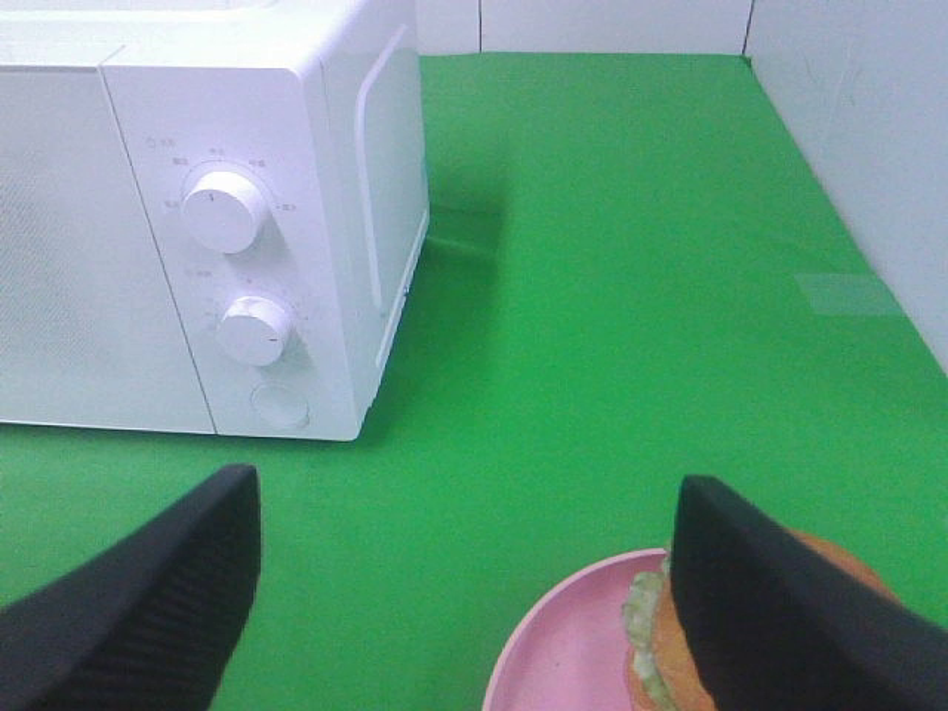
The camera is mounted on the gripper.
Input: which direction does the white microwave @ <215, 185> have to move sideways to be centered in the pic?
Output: Right.
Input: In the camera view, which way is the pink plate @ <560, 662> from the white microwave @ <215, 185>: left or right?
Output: Right.
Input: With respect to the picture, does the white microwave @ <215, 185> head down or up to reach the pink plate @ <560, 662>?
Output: Down.
